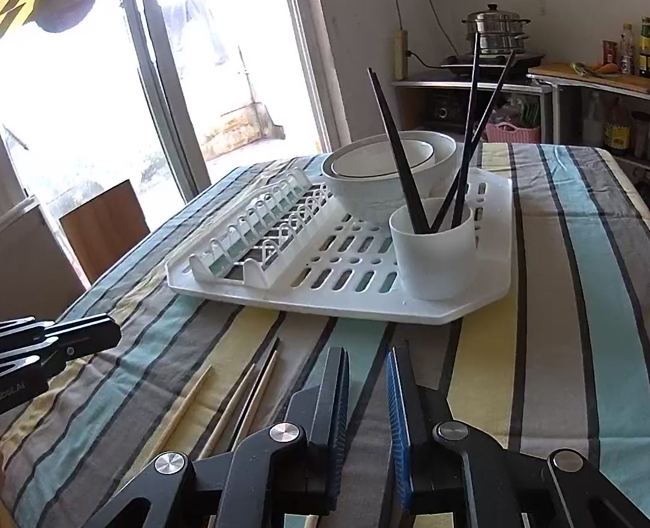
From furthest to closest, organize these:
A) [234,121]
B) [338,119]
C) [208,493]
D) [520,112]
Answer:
[234,121]
[338,119]
[520,112]
[208,493]

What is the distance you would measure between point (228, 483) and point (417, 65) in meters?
1.831

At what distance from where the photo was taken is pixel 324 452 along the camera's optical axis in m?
0.076

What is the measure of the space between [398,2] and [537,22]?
2.108 ft

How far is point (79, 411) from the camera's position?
0.954ft

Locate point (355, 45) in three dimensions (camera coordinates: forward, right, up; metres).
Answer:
(1.360, 0.107, 0.907)

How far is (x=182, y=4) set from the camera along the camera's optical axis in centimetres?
233.5

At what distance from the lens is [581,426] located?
0.574 feet

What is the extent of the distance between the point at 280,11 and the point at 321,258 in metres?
1.465

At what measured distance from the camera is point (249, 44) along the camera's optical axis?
9.494ft

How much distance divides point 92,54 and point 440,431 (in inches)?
57.06

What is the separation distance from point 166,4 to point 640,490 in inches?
134.58

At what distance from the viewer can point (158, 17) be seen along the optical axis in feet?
3.277

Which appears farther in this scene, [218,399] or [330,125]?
[330,125]

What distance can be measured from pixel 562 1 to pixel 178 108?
1623mm

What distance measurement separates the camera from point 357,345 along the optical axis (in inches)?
11.41

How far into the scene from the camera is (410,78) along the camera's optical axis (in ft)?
4.908

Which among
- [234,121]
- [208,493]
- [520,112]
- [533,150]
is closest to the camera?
[208,493]

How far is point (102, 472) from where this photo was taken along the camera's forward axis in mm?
229

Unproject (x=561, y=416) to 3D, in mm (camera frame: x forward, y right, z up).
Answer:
(187, 146, -97)

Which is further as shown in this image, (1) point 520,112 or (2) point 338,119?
(2) point 338,119

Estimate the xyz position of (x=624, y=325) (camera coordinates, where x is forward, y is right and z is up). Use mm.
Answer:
(220, 231, -49)

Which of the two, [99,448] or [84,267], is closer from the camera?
[99,448]
